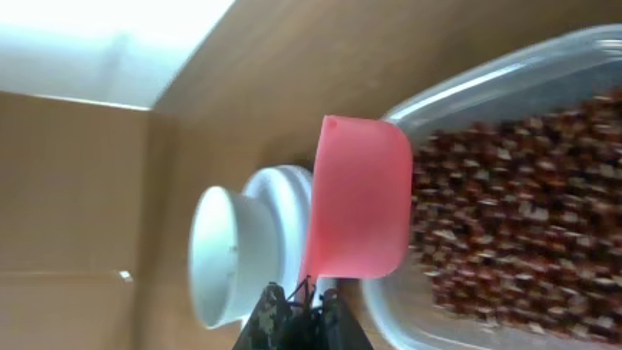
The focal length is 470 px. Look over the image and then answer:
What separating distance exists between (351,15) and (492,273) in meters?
0.276

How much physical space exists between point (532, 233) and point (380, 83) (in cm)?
19.9

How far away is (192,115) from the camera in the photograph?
2.740 ft

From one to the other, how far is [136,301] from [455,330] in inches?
41.47

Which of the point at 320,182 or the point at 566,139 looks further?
the point at 566,139

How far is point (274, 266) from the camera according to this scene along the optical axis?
387 millimetres

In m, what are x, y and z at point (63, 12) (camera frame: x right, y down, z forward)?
(-0.401, -0.264, 0.734)

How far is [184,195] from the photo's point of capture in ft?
2.756

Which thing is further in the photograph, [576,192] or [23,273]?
[23,273]

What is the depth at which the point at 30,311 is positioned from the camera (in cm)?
103.8

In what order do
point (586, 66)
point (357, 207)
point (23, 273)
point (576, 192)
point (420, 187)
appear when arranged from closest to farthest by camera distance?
point (357, 207) < point (586, 66) < point (576, 192) < point (420, 187) < point (23, 273)

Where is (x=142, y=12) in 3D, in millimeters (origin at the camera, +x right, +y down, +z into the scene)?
(-274, -265, 739)

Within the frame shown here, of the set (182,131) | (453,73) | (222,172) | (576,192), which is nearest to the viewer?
(576,192)

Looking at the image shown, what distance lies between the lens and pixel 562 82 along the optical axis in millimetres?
167

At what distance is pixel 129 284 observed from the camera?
1.139 m

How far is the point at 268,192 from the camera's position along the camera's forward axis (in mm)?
423

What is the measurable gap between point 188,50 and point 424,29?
653mm

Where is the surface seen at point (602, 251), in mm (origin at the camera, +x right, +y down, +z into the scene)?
(104, 27, 166)

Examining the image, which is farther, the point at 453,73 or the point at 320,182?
the point at 453,73

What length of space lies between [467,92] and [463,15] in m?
0.125

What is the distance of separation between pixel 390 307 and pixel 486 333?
0.144ft

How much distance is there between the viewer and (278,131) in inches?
20.36

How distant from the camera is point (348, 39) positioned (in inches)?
16.02
